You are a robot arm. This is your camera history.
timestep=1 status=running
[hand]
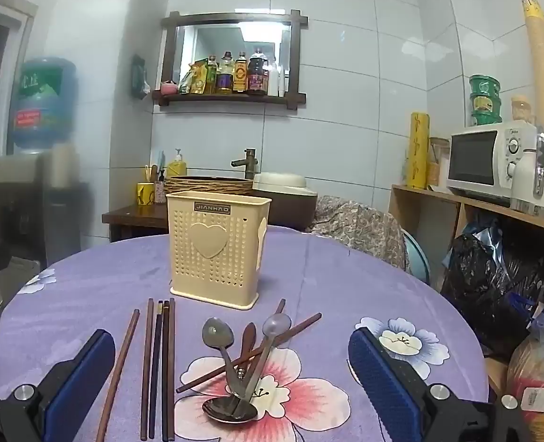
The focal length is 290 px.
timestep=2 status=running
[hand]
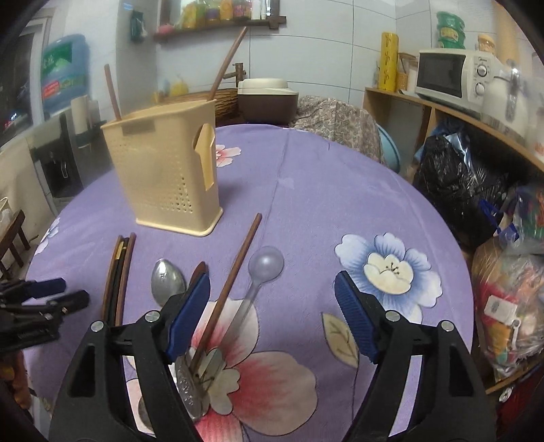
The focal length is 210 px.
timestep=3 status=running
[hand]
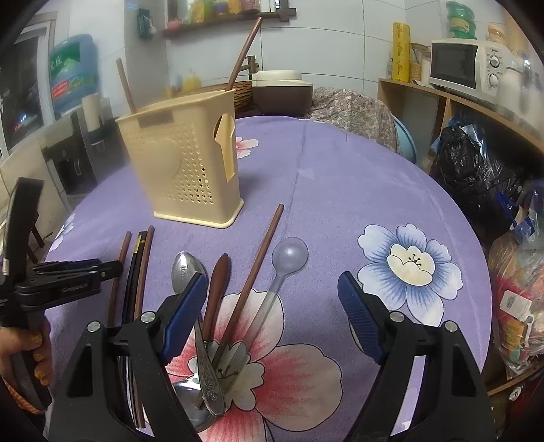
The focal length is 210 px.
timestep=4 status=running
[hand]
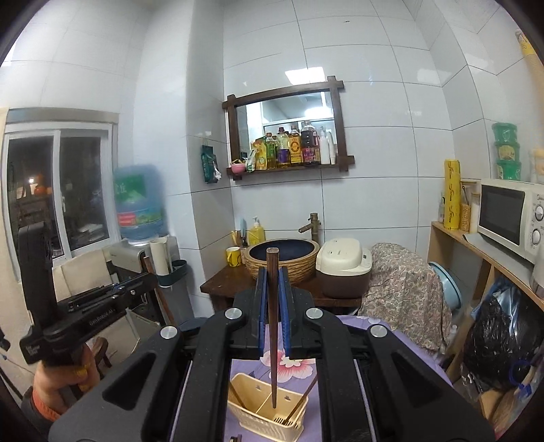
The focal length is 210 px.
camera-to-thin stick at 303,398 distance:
245 millimeters
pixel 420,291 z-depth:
673 millimeters
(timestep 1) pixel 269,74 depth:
1291 millimeters
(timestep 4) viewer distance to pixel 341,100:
1041 millimeters
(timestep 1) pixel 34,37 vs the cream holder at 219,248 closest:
the cream holder at 219,248
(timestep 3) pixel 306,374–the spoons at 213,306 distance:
98 millimeters
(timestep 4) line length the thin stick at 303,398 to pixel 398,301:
631 millimeters
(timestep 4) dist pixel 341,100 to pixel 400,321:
1184 millimeters
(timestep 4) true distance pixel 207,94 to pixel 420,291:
1533 millimeters
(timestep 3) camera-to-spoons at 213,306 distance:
168 millimeters
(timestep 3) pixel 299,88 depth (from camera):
639 millimeters
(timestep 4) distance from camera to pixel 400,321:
680 millimeters
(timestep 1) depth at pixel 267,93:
1313 millimeters
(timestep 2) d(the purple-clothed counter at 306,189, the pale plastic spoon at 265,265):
167 millimeters
